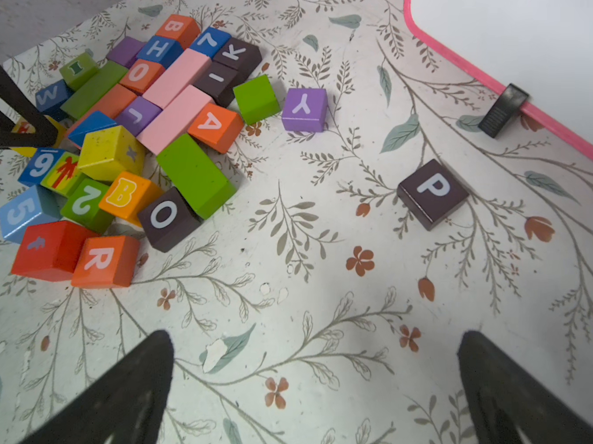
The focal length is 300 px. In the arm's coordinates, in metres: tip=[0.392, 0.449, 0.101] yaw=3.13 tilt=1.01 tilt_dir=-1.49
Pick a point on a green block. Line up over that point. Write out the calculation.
Green block: pixel (201, 182)
Where the gripper would land: (338, 361)
Offset right in the image ≈ -0.090 m
Offset up in the image ≈ 0.100 m
Image right, in the arm's axes = (cos(yaw), sin(yaw)) = (cos(3.13), sin(3.13)) = (-1.000, 0.012)
Image up, in the arm's axes = (-sin(yaw), cos(yaw)) = (-0.012, -1.000)
Move = offset right · image right + offset up · image up = -0.090 · (-1.000, 0.012) + 0.100 · (-0.012, -1.000) = (0.089, -0.101) m
Target = tip + move = (0.392, 0.449) + (0.089, -0.101) = (0.481, 0.348) m
Length of the move = √(0.089² + (-0.101)²) = 0.135 m
Lined up to begin with (within 0.02 m)? 0.135 ≥ 0.02, so no
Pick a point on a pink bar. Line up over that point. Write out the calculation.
Pink bar: pixel (193, 62)
Where the gripper would land: (338, 361)
Offset right in the image ≈ -0.120 m
Offset up in the image ≈ 0.214 m
Image right, in the arm's axes = (cos(yaw), sin(yaw)) = (cos(3.13), sin(3.13)) = (-1.000, 0.012)
Image up, in the arm's axes = (-sin(yaw), cos(yaw)) = (-0.012, -1.000)
Move = offset right · image right + offset up · image up = -0.120 · (-1.000, 0.012) + 0.214 · (-0.012, -1.000) = (0.117, -0.215) m
Target = tip + move = (0.392, 0.449) + (0.117, -0.215) = (0.509, 0.234) m
Length of the move = √(0.117² + (-0.215)²) = 0.245 m
Lined up to begin with (within 0.02 m)? 0.245 ≥ 0.02, so no
